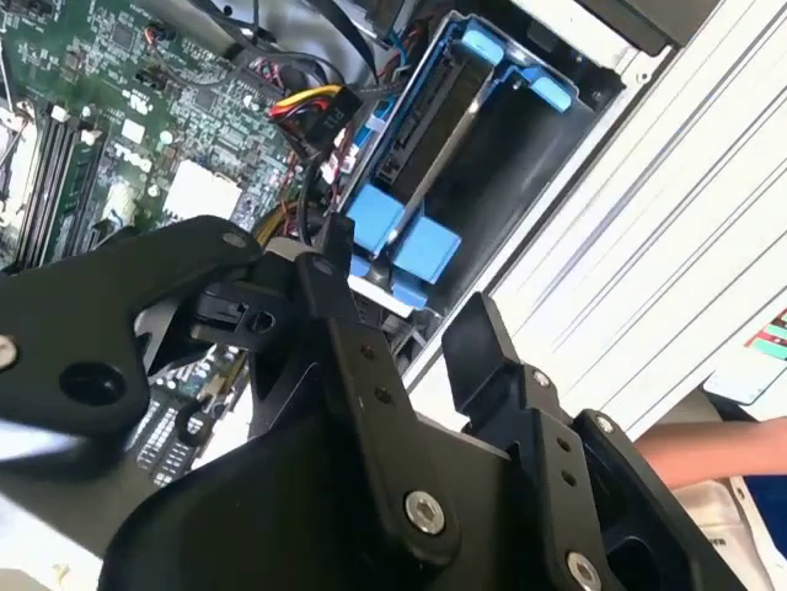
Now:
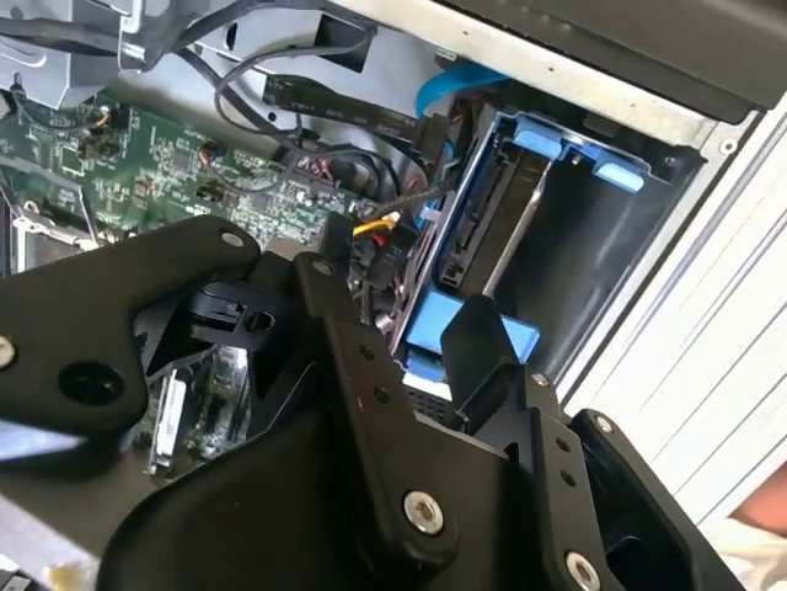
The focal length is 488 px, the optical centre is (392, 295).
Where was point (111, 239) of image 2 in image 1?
[31, 112]
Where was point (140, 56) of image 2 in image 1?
out of view
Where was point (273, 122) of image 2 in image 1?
[228, 16]
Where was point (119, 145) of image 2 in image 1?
[52, 5]
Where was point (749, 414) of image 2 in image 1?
[632, 376]
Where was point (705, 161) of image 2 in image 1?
[624, 87]
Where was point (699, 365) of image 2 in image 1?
[597, 325]
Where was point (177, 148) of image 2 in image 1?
[119, 22]
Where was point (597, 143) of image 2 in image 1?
[536, 59]
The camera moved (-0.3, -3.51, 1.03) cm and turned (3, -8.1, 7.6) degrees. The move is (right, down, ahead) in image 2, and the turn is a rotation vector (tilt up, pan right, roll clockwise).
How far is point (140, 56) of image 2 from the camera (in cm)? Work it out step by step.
Same point in image 1: out of view, so can't triangulate
Estimated depth ≈ 16.8 cm
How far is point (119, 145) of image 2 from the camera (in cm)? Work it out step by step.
Same point in image 1: (52, 5)
Lens distortion: small
Corrected for the turn = (52, 5) rotated by (-3, 8.1, -7.6) degrees = (124, 98)
Shift in y = 98 − 145 = -47 px
Pixels from centre = 98 − 295 = -197 px
Depth = (focal length × move down − pixels from centre × move ahead) ÷ shift = (488 × (-3.51) − (-197) × 1.03) ÷ (-47) = (-1712.88 − (-202.91)) ÷ (-47) = -1509.97 ÷ (-47) = 32.1 cm
